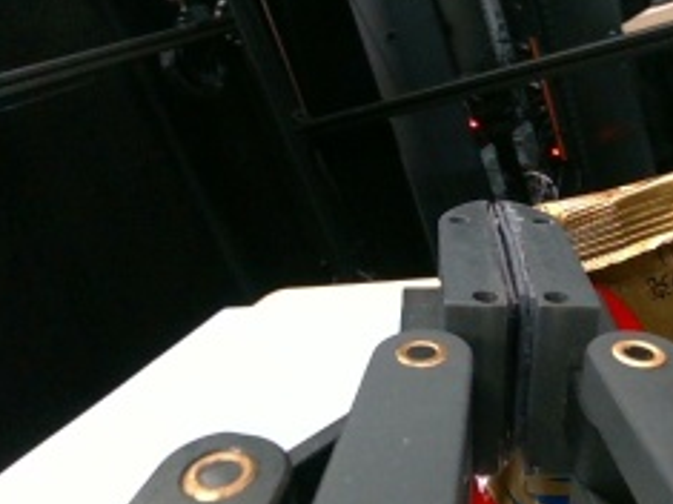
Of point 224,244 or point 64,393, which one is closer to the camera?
point 64,393

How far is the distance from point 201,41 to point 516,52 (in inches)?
38.88

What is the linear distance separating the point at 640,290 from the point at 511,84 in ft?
3.645

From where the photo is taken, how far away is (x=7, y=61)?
1281mm

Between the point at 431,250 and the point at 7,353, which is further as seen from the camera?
the point at 431,250

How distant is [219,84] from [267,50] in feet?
0.477

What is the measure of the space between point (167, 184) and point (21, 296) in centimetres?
38.7

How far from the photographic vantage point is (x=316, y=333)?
0.634 metres

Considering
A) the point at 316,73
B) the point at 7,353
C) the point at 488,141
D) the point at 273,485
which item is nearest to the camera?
the point at 273,485

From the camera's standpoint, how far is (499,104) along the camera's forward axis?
1951mm

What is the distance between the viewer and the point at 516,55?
192.4 cm

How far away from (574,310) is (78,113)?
146.9 centimetres

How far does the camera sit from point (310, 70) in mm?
1536

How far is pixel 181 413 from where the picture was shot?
59.4 cm

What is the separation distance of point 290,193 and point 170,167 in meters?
0.308

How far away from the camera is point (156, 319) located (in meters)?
1.499

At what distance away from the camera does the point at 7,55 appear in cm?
128.1

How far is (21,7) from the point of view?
130.4 centimetres

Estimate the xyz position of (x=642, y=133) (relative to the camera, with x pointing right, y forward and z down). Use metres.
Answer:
(0.753, 1.426, -0.292)

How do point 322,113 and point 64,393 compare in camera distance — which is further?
point 322,113

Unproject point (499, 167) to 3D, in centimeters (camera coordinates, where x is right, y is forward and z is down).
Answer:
(51.4, 189.7, -26.5)

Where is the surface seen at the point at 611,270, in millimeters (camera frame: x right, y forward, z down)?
(56, 121, 4)

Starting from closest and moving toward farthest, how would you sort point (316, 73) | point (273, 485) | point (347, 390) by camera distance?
point (273, 485) < point (347, 390) < point (316, 73)
